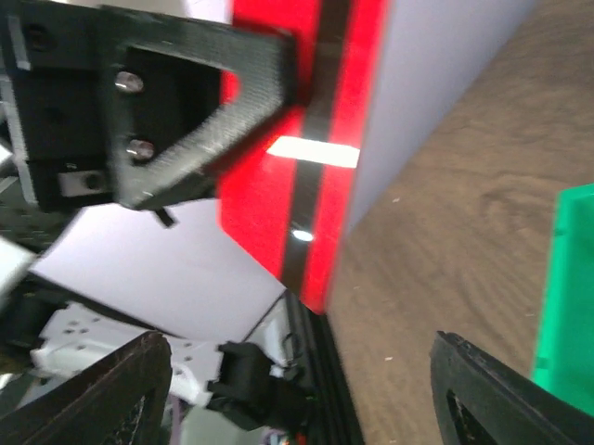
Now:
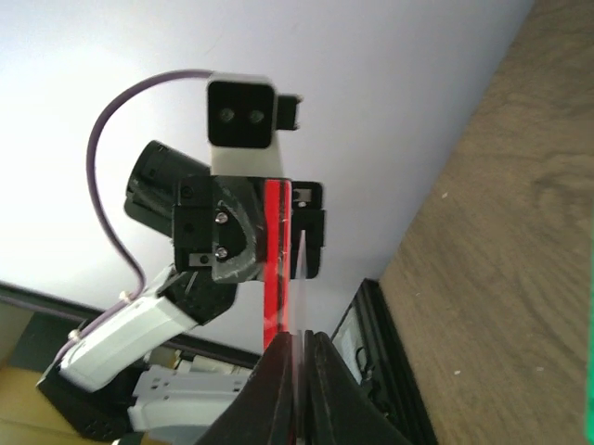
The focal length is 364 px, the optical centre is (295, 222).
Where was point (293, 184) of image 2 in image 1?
moved
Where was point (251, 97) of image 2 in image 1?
moved
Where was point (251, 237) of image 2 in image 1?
moved
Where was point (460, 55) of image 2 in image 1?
[431, 78]
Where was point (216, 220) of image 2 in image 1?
moved
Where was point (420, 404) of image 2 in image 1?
[346, 389]
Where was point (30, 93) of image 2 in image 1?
out of view
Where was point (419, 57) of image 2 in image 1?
[396, 69]
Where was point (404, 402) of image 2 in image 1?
[329, 387]
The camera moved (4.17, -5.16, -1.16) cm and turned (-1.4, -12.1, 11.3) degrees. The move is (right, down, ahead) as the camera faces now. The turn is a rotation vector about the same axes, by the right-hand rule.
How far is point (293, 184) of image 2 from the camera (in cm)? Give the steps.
Match in image 1: it moved, so can't triangulate
Depth: about 25.3 cm
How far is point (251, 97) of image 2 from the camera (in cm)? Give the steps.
Match in image 1: it moved, so can't triangulate
Depth: about 21.8 cm
